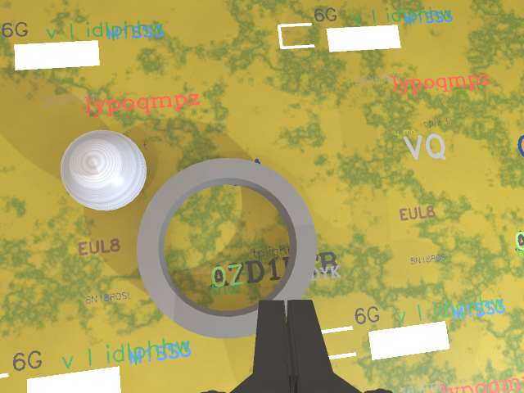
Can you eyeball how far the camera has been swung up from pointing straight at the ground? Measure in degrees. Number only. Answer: 10
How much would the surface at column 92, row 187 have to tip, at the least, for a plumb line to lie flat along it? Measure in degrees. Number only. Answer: 55
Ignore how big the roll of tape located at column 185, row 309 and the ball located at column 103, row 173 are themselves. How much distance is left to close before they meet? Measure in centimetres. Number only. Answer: 0.9
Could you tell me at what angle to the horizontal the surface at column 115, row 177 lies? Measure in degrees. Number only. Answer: 35
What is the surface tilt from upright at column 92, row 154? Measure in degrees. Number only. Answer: 80
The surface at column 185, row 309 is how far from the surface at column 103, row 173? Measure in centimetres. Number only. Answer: 8.2
